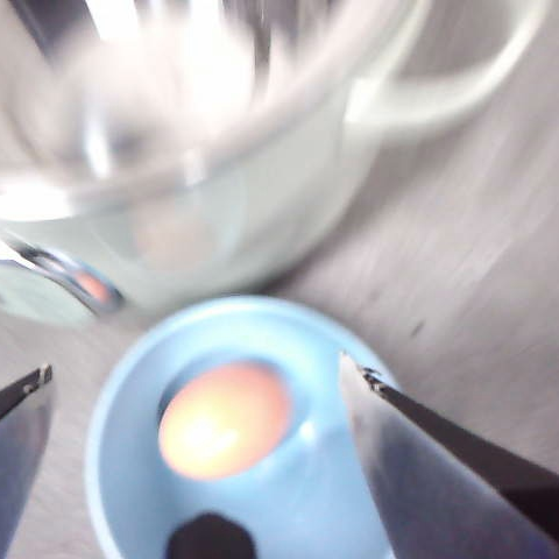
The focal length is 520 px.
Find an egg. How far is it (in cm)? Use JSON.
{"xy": [228, 418], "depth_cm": 22.0}
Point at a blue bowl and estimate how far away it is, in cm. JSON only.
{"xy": [303, 503], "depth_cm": 22.8}
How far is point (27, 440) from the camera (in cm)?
10.2
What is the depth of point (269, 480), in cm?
23.7
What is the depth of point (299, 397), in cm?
23.8
